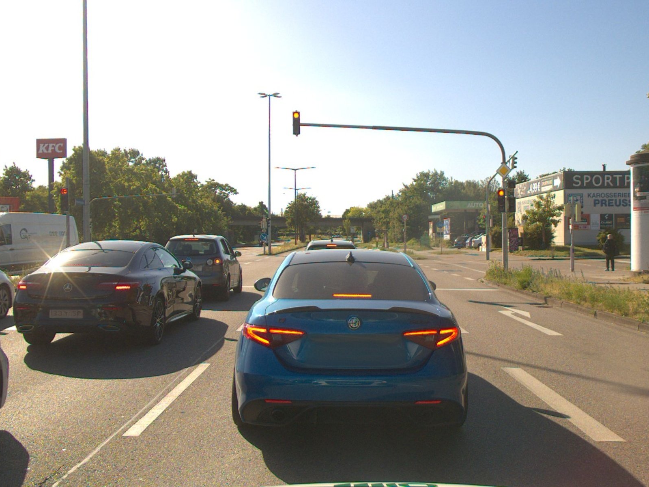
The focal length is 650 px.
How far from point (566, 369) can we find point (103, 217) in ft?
225

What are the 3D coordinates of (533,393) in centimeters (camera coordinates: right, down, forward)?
(214, 146, 662)

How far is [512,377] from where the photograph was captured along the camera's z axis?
7.29m

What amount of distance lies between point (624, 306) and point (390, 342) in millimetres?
10022

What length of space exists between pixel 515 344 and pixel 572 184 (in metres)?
48.6

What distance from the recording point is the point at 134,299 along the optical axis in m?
8.76

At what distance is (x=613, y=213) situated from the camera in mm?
54745

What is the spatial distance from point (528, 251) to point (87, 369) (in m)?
48.8

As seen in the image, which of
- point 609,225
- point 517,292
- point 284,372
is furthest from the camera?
point 609,225

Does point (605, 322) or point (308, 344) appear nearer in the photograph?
point (308, 344)

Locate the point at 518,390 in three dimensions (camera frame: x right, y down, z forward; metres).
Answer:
(2.04, 1.47, 6.83)

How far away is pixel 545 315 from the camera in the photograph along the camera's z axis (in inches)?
543

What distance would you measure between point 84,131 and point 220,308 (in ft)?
47.3

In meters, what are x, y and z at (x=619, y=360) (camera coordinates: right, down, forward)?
(3.93, 1.49, 8.60)

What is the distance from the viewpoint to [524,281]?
19564 millimetres

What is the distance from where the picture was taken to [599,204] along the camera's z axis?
2156 inches

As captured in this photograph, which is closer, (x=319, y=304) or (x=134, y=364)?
(x=319, y=304)

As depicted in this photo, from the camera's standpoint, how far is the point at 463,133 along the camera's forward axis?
2462cm

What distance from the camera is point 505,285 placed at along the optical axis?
21.3 metres

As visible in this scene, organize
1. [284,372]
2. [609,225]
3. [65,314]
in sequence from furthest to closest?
[609,225]
[65,314]
[284,372]

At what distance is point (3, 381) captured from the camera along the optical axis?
5214 mm

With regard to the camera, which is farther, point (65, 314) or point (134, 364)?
point (65, 314)

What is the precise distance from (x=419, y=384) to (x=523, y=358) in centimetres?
456
